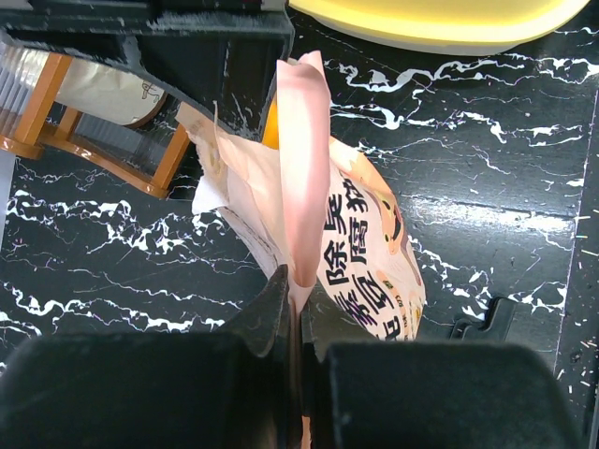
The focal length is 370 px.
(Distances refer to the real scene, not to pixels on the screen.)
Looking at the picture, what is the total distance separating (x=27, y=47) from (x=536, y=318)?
0.40 m

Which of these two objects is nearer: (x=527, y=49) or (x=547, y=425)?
(x=547, y=425)

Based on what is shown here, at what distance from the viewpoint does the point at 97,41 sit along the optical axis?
0.13m

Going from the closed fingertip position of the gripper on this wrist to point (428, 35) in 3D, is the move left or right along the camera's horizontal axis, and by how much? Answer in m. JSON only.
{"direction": "right", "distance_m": 0.105}

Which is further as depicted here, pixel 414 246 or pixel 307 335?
pixel 414 246

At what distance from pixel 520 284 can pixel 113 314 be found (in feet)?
1.53

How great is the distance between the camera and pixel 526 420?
0.03 m

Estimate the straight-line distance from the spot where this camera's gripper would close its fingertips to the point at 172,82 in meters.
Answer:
0.10

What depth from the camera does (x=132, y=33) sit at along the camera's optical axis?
12.6 cm

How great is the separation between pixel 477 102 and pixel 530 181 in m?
0.09

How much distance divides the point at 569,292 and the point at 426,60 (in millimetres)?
263

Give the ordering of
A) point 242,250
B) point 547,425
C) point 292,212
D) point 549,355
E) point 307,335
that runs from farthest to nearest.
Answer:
point 242,250 → point 549,355 → point 292,212 → point 307,335 → point 547,425

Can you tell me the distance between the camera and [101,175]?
0.48 metres

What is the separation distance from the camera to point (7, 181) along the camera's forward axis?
52.2 cm

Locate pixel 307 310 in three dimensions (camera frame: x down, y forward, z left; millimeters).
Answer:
(22, 96, -2)

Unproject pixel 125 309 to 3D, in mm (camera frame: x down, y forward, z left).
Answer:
(103, 460, 222)

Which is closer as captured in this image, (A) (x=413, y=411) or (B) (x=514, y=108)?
(A) (x=413, y=411)

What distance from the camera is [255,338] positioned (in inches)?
2.99

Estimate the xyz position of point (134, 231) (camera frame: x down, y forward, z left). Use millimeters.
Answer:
(5, 462, 212)

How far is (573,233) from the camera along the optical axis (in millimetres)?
331

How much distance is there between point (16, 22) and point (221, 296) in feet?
1.12

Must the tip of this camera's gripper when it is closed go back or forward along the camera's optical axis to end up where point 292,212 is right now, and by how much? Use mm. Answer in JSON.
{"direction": "back", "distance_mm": 39}

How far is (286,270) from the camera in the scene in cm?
13.3

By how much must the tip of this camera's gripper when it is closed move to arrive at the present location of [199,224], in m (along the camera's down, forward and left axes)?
(-0.024, 0.287, 0.119)

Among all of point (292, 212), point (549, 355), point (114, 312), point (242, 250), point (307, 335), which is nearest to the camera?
point (307, 335)

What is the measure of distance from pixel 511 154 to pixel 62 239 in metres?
0.56

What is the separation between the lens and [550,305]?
1.092 ft
